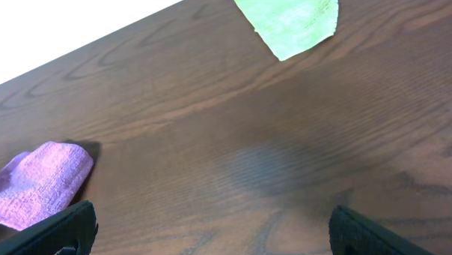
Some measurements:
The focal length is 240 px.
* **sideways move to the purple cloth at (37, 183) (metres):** 0.262 left
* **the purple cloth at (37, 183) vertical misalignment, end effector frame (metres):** 0.148 down
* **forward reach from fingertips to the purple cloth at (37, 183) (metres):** 0.225
